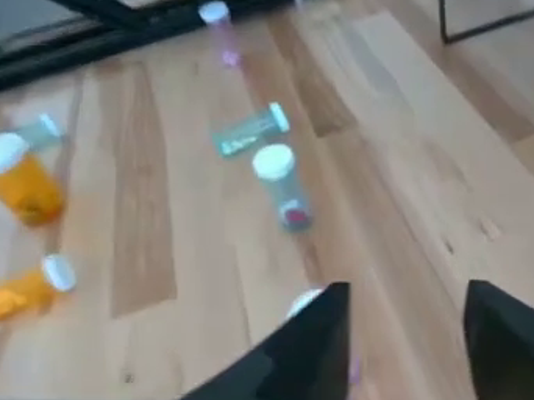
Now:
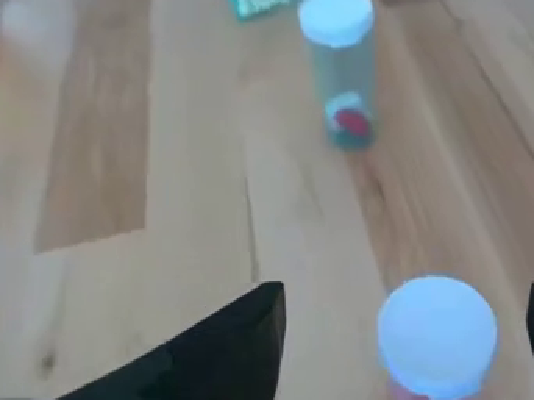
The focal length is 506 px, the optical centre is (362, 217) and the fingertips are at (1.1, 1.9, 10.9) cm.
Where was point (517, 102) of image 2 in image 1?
[399, 190]
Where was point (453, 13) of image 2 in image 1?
[361, 136]
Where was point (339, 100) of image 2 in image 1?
[286, 205]
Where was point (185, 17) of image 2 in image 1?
[189, 160]
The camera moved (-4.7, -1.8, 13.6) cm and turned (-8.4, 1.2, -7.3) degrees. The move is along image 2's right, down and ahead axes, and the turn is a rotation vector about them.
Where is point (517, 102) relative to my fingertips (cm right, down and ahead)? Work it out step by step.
Same point in image 1: (399, 190)
Lens distortion: small
With the camera's turn undone = (399, 190) rotated by (8.4, -1.2, 7.3) degrees = (397, 119)
Disparity in x = 397 − 517 = -120 px
Pixels from centre = 397 − 362 = 35 px
Depth = (focal length × move right − pixels from centre × move ahead) / disparity = (506 × (-4.7) − 35 × 13.6) / (-120) = (-2378.2 − 476) / (-120) = -2854.2 / (-120) = 23.8 cm
Right of the camera = (x − centre x) × depth / focal length = (517 − 362) × 23.8 / 506 = 7.3 cm
Down from the camera = (y − centre y) × depth / focal length = (102 − 217) × 23.8 / 506 = -5.4 cm
Offset = (right, down, depth) − fingertips = (7.3, -5.4, 23.8) − (1.1, 1.9, 10.9) = (6.2, -7.3, 12.9) cm
Between the fingers? no
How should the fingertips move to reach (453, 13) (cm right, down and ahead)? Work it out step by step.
Same point in image 1: (361, 136)
Lens distortion: small
With the camera's turn undone = (361, 136) rotated by (8.4, -1.2, 7.3) degrees = (366, 58)
Disparity in x = 366 − 453 = -87 px
Pixels from centre = 366 − 362 = 4 px
Depth = (focal length × move right − pixels from centre × move ahead) / disparity = (506 × (-4.7) − 4 × 13.6) / (-87) = (-2378.2 − 54.4) / (-87) = -2432.6 / (-87) = 28.0 cm
Right of the camera = (x − centre x) × depth / focal length = (453 − 362) × 28.0 / 506 = 5.0 cm
Down from the camera = (y − centre y) × depth / focal length = (13 − 217) × 28.0 / 506 = -11.3 cm
Offset = (right, down, depth) − fingertips = (5.0, -11.3, 28.0) − (1.1, 1.9, 10.9) = (3.9, -13.2, 17.1) cm
Between the fingers? no
